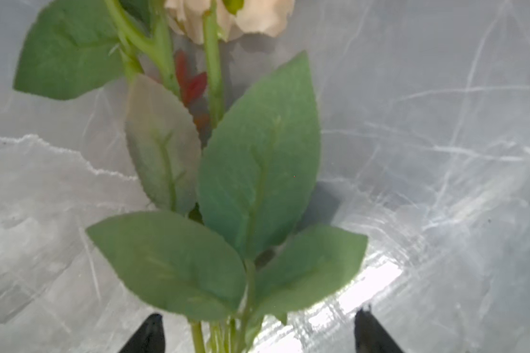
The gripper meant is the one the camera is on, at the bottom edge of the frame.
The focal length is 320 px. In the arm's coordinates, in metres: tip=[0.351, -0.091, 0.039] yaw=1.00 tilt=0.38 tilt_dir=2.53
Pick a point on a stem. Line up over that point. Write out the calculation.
Stem: pixel (211, 47)
Where the gripper would land: (262, 325)
Offset right in the picture ≈ -0.015 m
Offset up in the picture ≈ 0.078 m
Picture right, in the arm's axes = (cos(yaw), sin(yaw)) = (cos(1.00), sin(1.00)) = (0.540, 0.841)
Picture up, in the arm's axes = (-sin(yaw), cos(yaw)) = (-0.841, 0.540)
Move = offset right × picture right + offset up × picture up = -0.015 × (0.540, 0.841) + 0.078 × (-0.841, 0.540) = (-0.074, 0.030) m
New position = tip + move = (0.351, -0.091) + (-0.074, 0.030) = (0.277, -0.061) m
Length of the move = √((-0.074)² + 0.030²) = 0.080 m
Lined up to begin with (within 0.02 m)? 0.080 ≥ 0.02, so no
